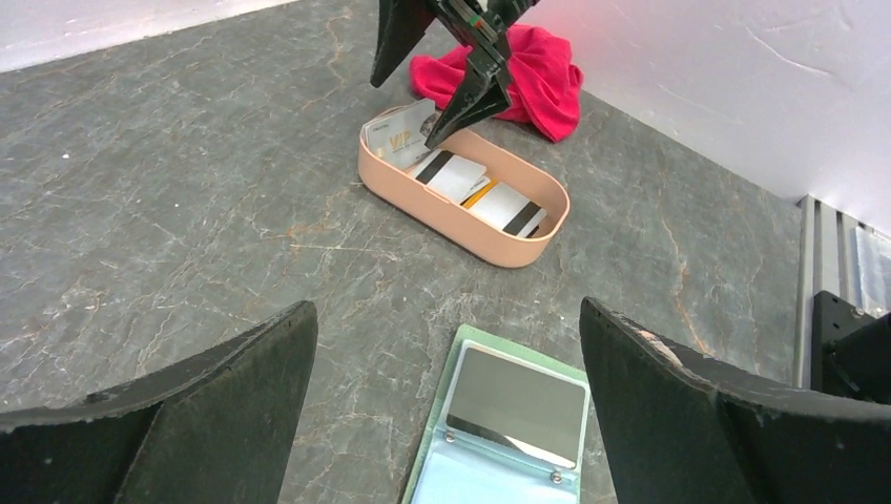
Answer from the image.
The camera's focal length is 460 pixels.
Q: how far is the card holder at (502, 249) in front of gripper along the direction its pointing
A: Approximately 152mm.
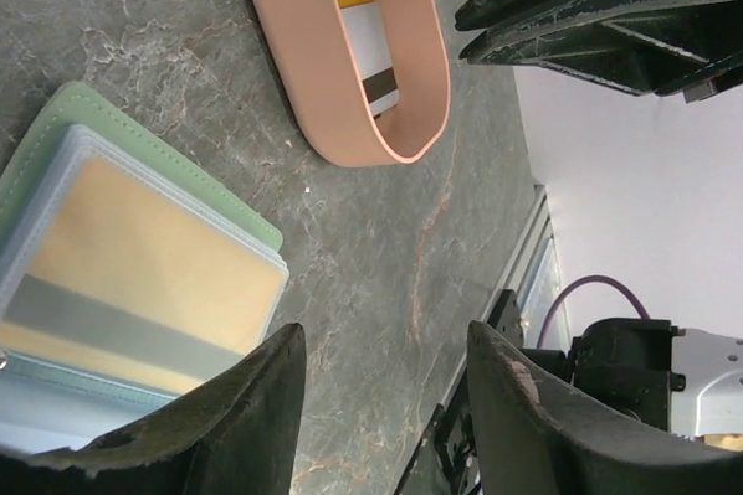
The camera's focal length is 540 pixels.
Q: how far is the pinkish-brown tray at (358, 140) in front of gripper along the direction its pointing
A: Approximately 116mm.
